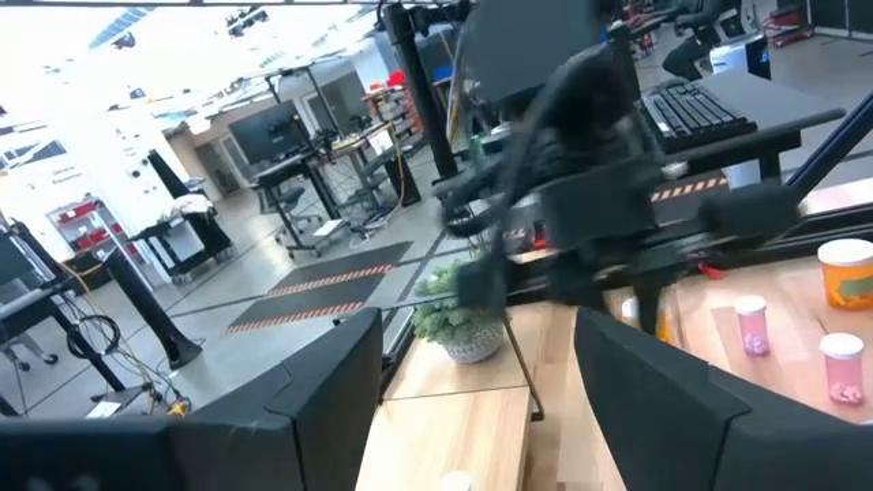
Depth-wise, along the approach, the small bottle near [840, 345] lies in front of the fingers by 221 mm.
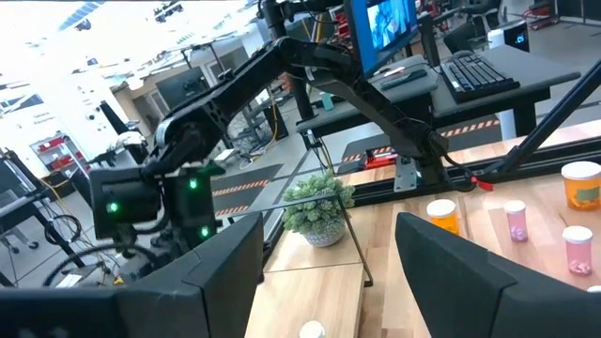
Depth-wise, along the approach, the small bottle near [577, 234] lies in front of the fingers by 224 mm.
